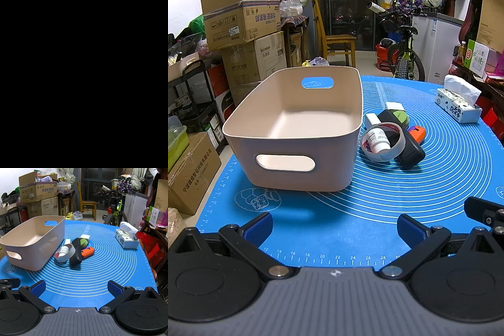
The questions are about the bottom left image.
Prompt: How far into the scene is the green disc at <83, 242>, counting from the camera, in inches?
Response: ~16.4 in

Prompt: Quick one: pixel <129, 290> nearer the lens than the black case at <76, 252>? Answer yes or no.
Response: Yes

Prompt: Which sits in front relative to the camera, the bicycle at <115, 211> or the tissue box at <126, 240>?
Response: The tissue box

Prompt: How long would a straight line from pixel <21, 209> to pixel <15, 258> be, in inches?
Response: ~43.6 in

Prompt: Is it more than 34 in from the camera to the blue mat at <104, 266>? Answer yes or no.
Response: No

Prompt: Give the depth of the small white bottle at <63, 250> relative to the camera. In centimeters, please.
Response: ~36.3 cm

